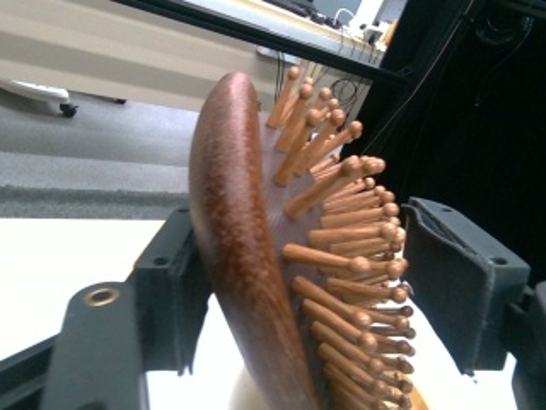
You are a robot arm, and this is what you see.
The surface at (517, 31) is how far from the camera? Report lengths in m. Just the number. 1.13
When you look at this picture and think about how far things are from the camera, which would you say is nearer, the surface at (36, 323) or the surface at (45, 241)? surface at (36, 323)
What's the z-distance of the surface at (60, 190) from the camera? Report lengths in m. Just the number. 1.25
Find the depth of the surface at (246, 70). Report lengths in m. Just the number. 1.35
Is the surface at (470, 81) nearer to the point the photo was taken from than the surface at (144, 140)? Yes
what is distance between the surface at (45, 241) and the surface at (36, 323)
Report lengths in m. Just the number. 0.09
